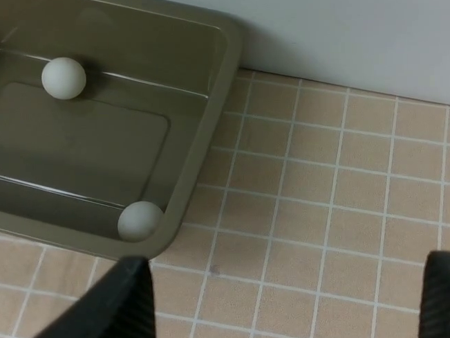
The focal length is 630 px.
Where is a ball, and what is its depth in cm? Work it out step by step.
Pixel: (63, 77)
Endpoints: (63, 57), (63, 99)
Apparent size = 99 - 57 = 42 px
Actual size ≈ 3.9 cm
Distance = focal length * actual size / apparent size = 630 * 3.9 / 42 = 58.5 cm
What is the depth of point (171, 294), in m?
0.525
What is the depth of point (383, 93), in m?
0.612
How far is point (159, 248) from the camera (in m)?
0.450
